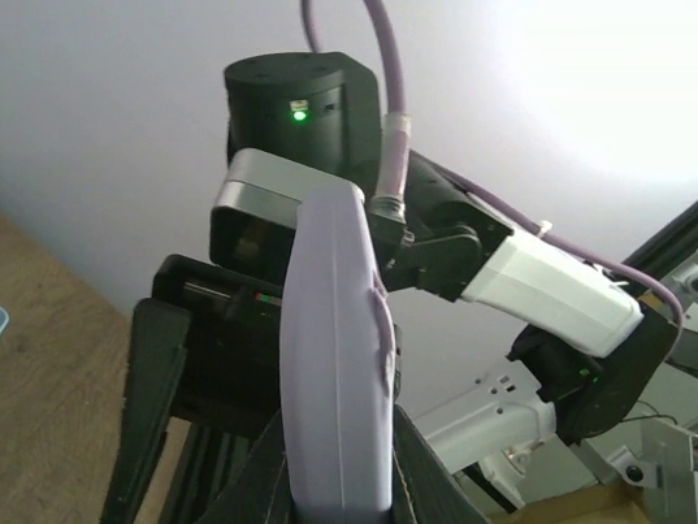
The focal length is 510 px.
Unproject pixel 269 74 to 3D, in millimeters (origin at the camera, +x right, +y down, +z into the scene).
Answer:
(-35, -82, 221)

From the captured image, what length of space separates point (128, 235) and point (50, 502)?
0.363 m

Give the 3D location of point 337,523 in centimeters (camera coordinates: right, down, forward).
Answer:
(-0.2, 3.3, 6.5)

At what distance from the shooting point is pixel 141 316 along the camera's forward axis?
174 mm

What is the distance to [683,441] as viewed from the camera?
0.633 m

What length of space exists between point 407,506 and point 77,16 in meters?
0.705

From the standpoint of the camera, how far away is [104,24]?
1.965ft

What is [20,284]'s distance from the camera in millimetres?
538

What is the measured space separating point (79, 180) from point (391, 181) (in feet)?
1.977

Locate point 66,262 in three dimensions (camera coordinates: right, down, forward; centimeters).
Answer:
(-38.0, 0.0, 67.3)

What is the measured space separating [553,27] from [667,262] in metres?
0.367

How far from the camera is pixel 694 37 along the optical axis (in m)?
0.642

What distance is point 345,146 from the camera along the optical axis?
239 mm

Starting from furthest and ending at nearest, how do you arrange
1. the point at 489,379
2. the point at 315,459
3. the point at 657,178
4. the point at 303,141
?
the point at 657,178 > the point at 489,379 > the point at 303,141 > the point at 315,459

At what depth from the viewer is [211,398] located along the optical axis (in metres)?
0.212

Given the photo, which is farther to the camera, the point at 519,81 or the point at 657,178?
the point at 657,178

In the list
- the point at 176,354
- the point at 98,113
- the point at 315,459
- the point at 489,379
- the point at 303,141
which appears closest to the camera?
the point at 315,459

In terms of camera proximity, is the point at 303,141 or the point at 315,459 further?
the point at 303,141

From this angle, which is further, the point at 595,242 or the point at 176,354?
the point at 595,242

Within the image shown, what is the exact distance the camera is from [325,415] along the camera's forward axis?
0.064 metres

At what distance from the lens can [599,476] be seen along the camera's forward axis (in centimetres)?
81.0

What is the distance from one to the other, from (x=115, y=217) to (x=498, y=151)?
1.687 ft

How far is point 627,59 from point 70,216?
2.454 ft
